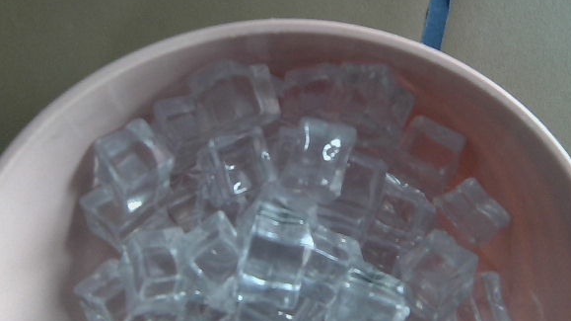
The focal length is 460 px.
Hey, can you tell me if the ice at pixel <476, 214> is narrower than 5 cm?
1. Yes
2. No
1
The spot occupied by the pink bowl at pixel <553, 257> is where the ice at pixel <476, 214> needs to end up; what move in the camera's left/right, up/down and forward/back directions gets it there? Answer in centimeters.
right 1.9 cm, down 1.0 cm, back 2.3 cm
